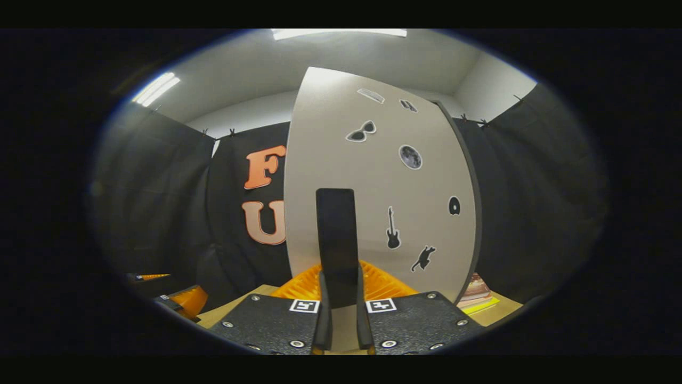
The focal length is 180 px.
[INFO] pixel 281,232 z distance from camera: 78.7 centimeters
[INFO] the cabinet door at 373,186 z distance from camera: 17.6 centimeters
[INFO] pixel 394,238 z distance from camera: 17.5 centimeters
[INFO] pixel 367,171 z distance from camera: 17.7 centimeters
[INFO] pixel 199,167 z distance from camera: 73.1 centimeters
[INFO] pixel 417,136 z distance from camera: 21.8 centimeters
